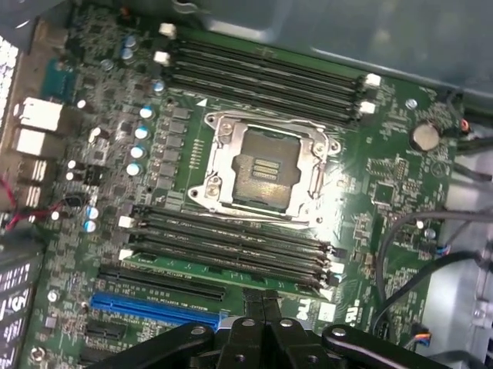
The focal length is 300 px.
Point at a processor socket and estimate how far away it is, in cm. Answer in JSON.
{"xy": [266, 165], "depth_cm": 22.3}
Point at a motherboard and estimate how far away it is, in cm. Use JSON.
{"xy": [228, 167], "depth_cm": 21.6}
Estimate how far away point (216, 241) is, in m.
0.218
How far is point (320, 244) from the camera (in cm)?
22.4
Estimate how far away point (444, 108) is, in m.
0.237
